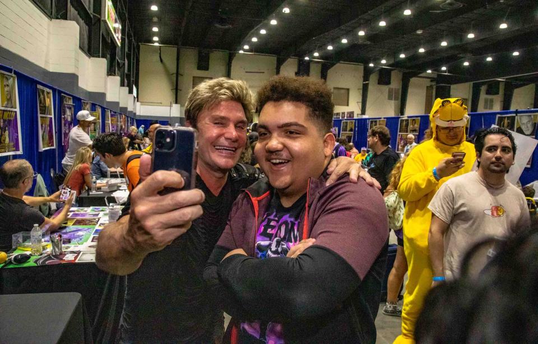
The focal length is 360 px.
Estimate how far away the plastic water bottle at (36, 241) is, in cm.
302.9
